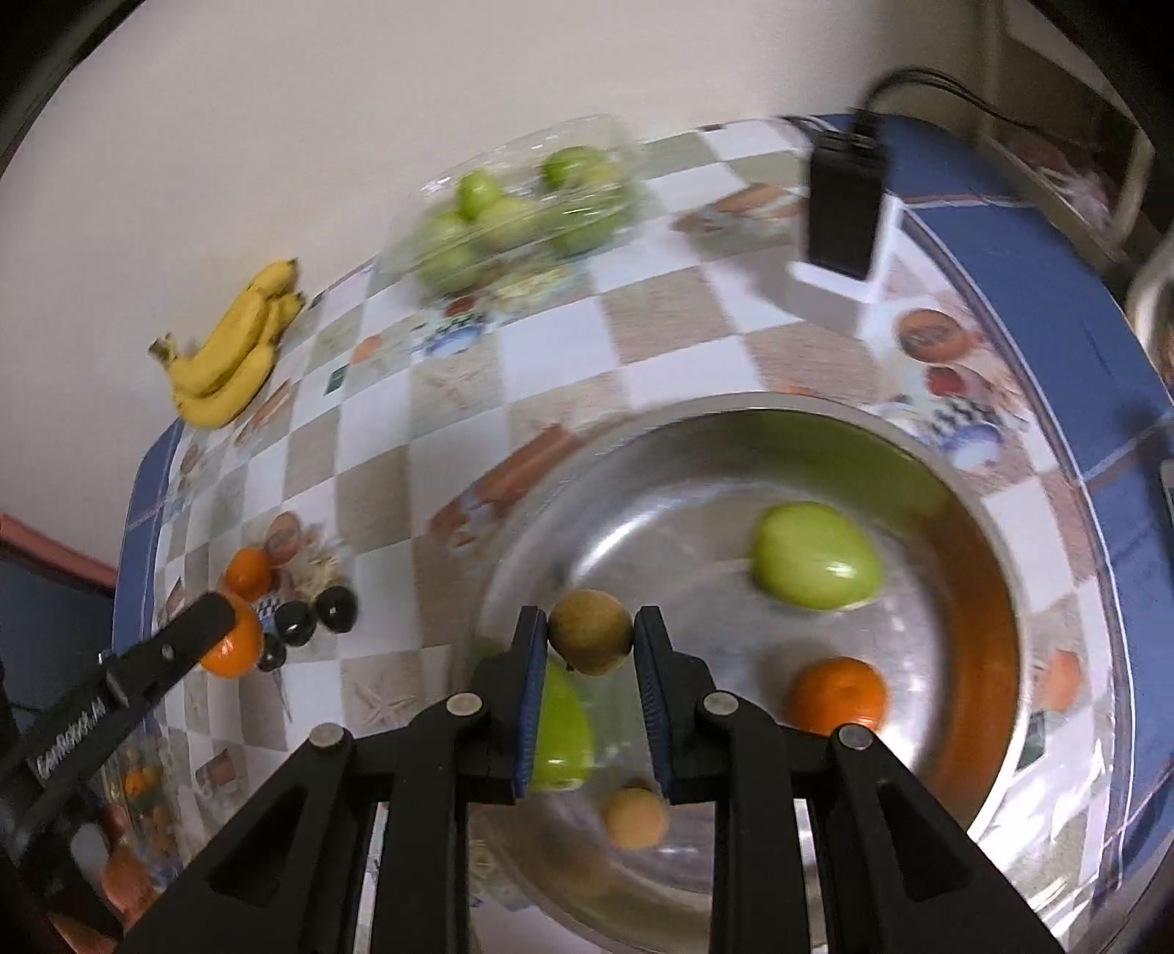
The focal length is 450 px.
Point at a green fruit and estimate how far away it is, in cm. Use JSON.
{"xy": [813, 558], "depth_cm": 14.1}
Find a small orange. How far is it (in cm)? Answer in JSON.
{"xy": [837, 690], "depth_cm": 12.7}
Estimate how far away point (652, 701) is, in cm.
8.8
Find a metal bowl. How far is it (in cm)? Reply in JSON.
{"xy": [650, 514], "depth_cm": 19.5}
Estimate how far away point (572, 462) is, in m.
0.183
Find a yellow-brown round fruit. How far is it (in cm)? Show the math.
Location: (588, 621)
Opposite edges: (559, 599), (621, 660)
Span in pixels = √((621 − 559)² + (660 − 599)²) = 87 px
Real span ≈ 2.5 cm
Depth = focal length × real span ÷ span in pixels = 450 × 2.5 ÷ 87 = 12.9 cm
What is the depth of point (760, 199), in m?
0.245
